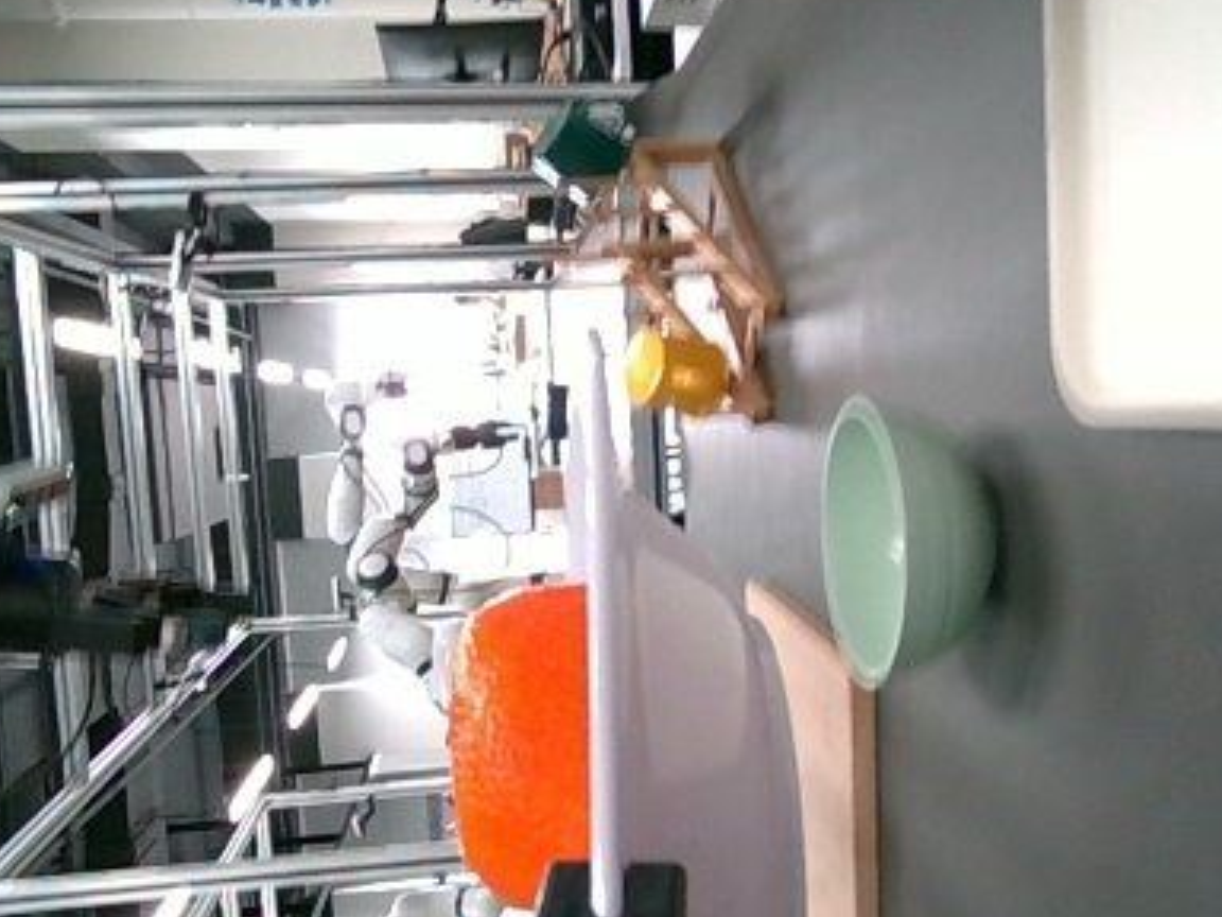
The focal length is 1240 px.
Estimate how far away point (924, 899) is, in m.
0.697
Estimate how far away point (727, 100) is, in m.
1.109
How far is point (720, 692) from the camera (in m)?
0.187
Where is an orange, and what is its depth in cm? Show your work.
Position in the image: (520, 753)
Edges: (517, 594), (523, 909)
Span in pixels = √((523 − 517)² + (909 − 594)²) = 315 px
Physical span ≈ 5.6 cm
Depth = focal length × physical span / span in pixels = 1240 × 5.6 / 315 = 22.0 cm
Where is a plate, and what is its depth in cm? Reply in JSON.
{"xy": [682, 670], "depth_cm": 18.5}
